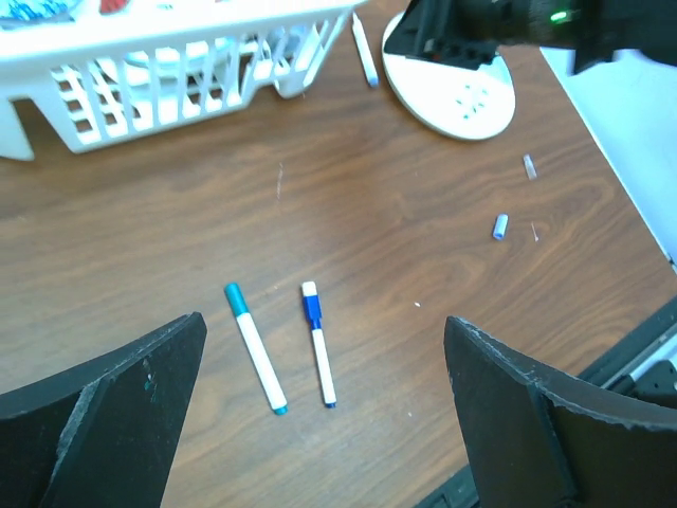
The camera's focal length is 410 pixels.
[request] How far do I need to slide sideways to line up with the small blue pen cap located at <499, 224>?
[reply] My estimate is 202 millimetres right.
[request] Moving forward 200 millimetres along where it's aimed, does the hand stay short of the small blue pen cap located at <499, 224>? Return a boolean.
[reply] true
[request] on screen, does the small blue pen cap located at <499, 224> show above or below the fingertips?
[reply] The small blue pen cap located at <499, 224> appears above the fingertips in the photo.
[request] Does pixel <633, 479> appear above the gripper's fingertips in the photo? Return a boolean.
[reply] False.
